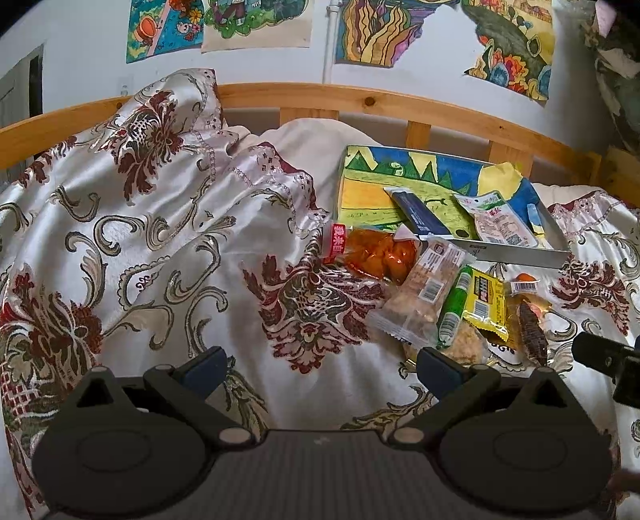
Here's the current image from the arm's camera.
<question>Of pixel [451, 300] and pixel [250, 499], which has the smaller depth?</question>
<answer>Pixel [250, 499]</answer>
<question>From pixel [392, 107], how far is pixel [84, 224]? In cm, please. Roughly is fine. Spell it out.</question>
<answer>Fifty-three centimetres</answer>
<question>Checking: how far is pixel [477, 387] from pixel [451, 300]? In cm, please. Roughly is fine. Spell it out.</question>
<answer>Eighteen centimetres</answer>
<question>Depth of pixel [392, 107] from the viewer? In cm, please. Roughly is fine. Spell it out.</question>
<answer>Forty-nine centimetres</answer>
<question>what depth is pixel [477, 387] at
In cm, please. Roughly is fine. Spell it out.</question>
<answer>Eight centimetres</answer>
<question>depth from camera for pixel [546, 274]
In cm, please. Roughly is fine. Spell it out.</question>
<answer>Thirty-two centimetres</answer>
<question>If I'm looking through this camera, how far away is pixel [84, 224]? In cm, please. Roughly is fine. Spell it out.</question>
<answer>Twenty centimetres</answer>
<question>Compute the norm of the vector from pixel [546, 274] to pixel [250, 499]. In cm, please. Roughly is fine. Spell it out.</question>
<answer>Forty-three centimetres</answer>
